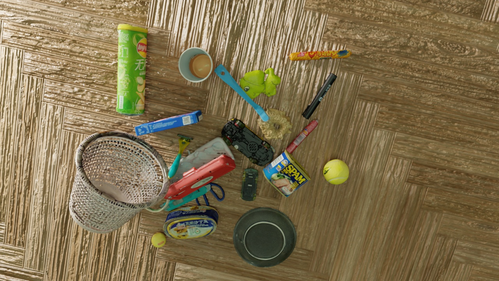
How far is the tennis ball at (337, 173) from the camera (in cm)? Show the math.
Opposite edges: (322, 171), (349, 171)
Physical size across the view ≈ 6.9 cm
Apparent size = 349 - 322 = 27 px
Focal length ≈ 360 px
Depth = focal length * physical size / apparent size = 360 * 6.9 / 27 = 92.0 cm
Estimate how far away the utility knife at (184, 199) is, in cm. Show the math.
Opposite edges: (164, 209), (210, 188)
Physical size across the view ≈ 14.0 cm
Apparent size = sqrt((210 - 164)^2 + (209 - 188)^2) = 51 px
Depth = focal length * physical size / apparent size = 360 * 14.0 / 51 = 98.8 cm
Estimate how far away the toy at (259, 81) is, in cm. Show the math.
Opposite edges: (240, 86), (280, 79)
Physical size across the view ≈ 10.5 cm
Apparent size = sqrt((280 - 240)^2 + (86 - 79)^2) = 41 px
Depth = focal length * physical size / apparent size = 360 * 10.5 / 41 = 92.2 cm
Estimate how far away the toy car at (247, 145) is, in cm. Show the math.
Opposite edges: (224, 124), (270, 162)
Physical size across the view ≈ 15.5 cm
Apparent size = sqrt((270 - 224)^2 + (162 - 124)^2) = 60 px
Depth = focal length * physical size / apparent size = 360 * 15.5 / 60 = 93.0 cm
